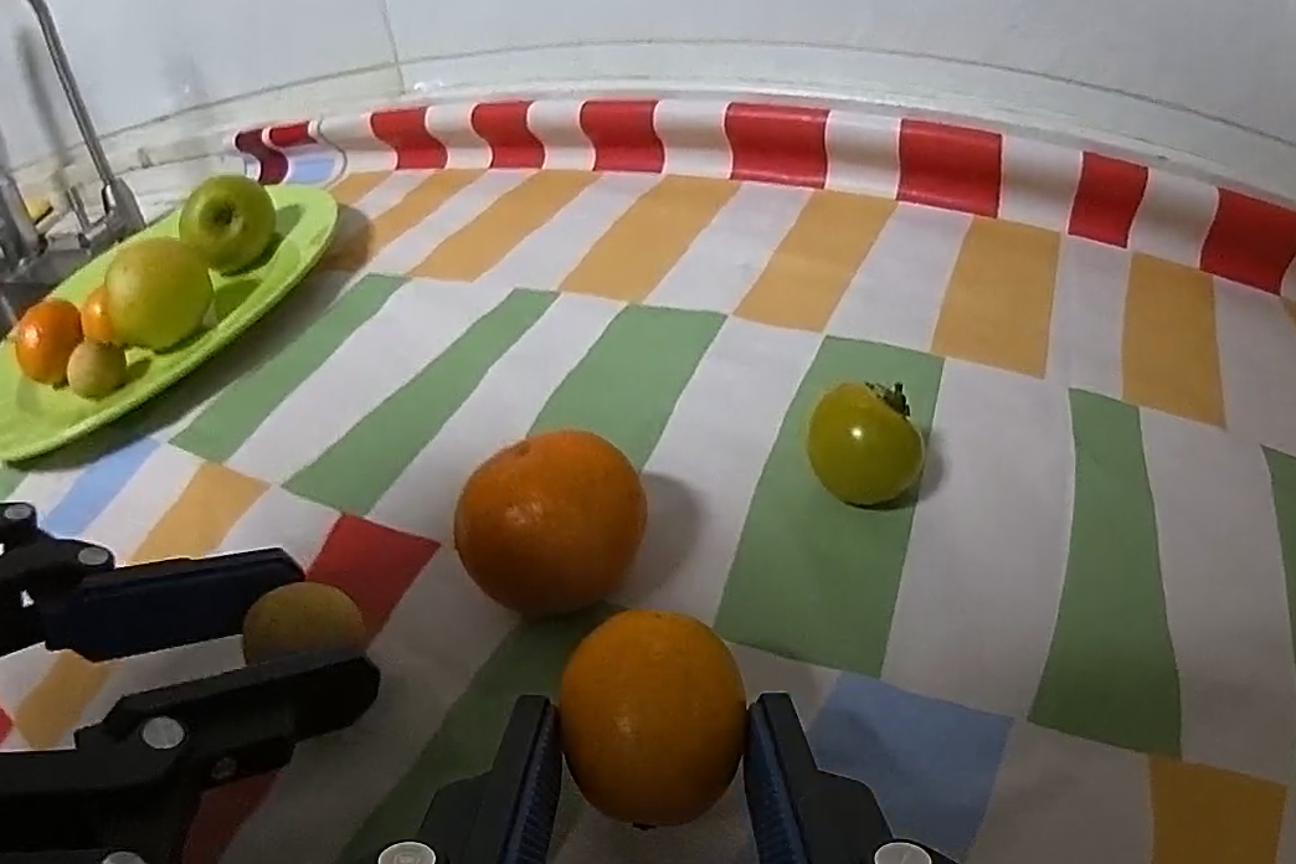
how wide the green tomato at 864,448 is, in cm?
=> 2.8 cm.
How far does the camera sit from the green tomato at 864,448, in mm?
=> 169 mm.
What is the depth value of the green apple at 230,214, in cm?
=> 30.1 cm.
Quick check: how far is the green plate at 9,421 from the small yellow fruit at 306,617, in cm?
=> 25.9 cm.
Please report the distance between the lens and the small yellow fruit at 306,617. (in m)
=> 0.141 m.
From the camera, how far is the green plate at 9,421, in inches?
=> 10.1 in.
